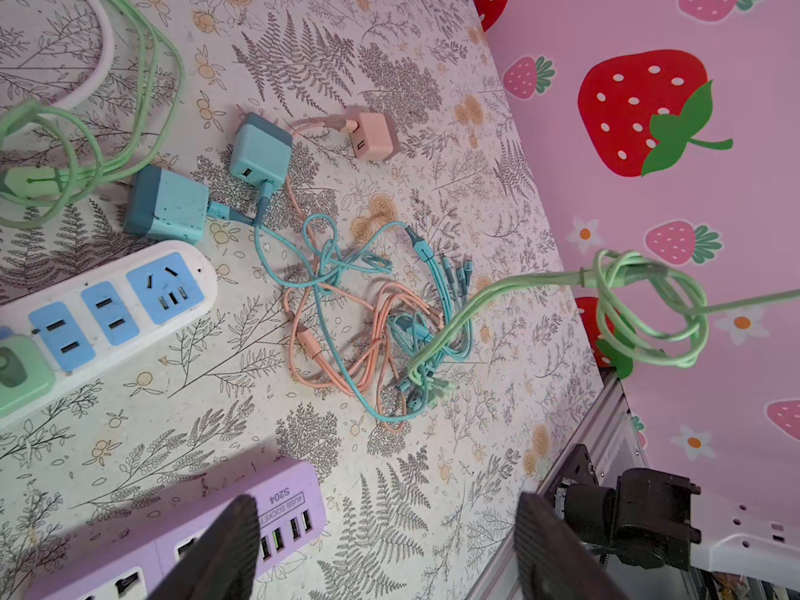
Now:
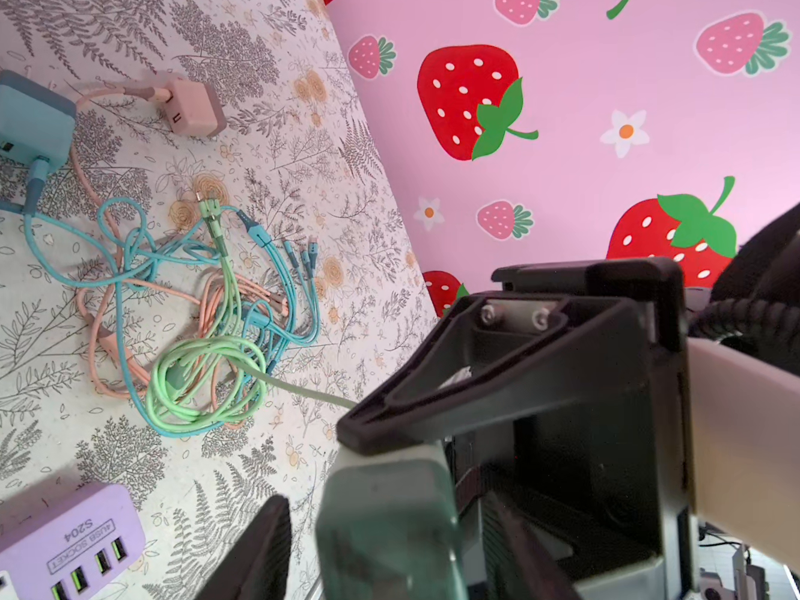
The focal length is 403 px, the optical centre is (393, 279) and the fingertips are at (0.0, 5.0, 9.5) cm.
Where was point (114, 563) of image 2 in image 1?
[302, 532]
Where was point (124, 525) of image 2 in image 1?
[311, 500]
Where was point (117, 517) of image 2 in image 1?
[307, 491]
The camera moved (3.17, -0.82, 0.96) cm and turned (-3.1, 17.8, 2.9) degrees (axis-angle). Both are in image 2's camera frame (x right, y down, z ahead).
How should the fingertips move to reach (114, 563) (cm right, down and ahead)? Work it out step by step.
In image 1: (302, 532)
Lens distortion: small
Without the rotation = (302, 532) rotated by (3.1, -17.8, -2.9) degrees = (176, 539)
Disparity in x = 176 - 114 = 62 px
Pixels from centre = 176 - 393 = -217 px
Depth = (focal length * move right - pixels from centre * move ahead) / disparity = (403 * 3.17 - (-217) * 0.96) / 62 = (1277.51 - (-208.32)) / 62 = 1485.83 / 62 = 24.0 cm
Right of the camera: about -16.6 cm
Down from the camera: about 15.8 cm
From the fingertips = (right, down, depth) - fingertips = (-16.6, 15.8, 24.0) - (0.0, 5.0, 9.5) = (-16.6, 10.8, 14.5) cm
Would the fingertips close on that exact spot? no
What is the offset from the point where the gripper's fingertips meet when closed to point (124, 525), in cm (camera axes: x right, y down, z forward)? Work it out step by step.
In image 1: (311, 500)
Lens distortion: small
Without the rotation = (311, 500) rotated by (3.1, -17.8, -2.9) degrees = (184, 503)
Disparity in x = 184 - 124 = 60 px
Pixels from centre = 184 - 393 = -209 px
Depth = (focal length * move right - pixels from centre * move ahead) / disparity = (403 * 3.17 - (-209) * 0.96) / 60 = (1277.51 - (-200.64)) / 60 = 1478.15 / 60 = 24.6 cm
Right of the camera: about -16.4 cm
Down from the camera: about 14.0 cm
From the fingertips = (right, down, depth) - fingertips = (-16.4, 14.0, 24.6) - (0.0, 5.0, 9.5) = (-16.4, 9.0, 15.1) cm
Would the fingertips close on that exact spot? no
